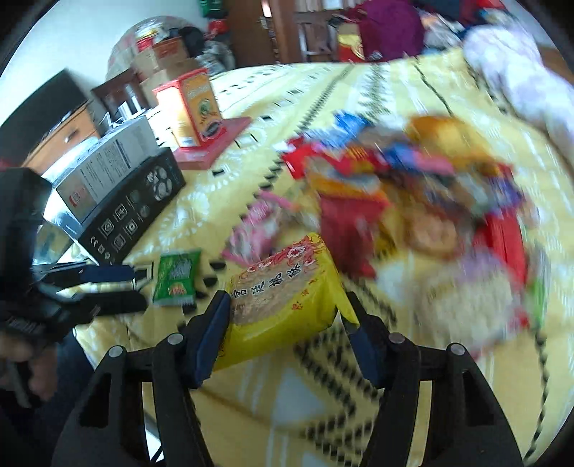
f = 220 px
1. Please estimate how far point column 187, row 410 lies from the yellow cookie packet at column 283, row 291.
That's roughly 7.4 cm.
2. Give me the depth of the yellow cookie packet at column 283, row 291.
The depth is 10.8 cm.
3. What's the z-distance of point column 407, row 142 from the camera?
Roughly 18.0 cm from the viewpoint.
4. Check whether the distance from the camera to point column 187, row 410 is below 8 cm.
yes
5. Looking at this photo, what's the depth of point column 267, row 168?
I'd estimate 30.4 cm.
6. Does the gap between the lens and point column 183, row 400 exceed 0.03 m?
yes
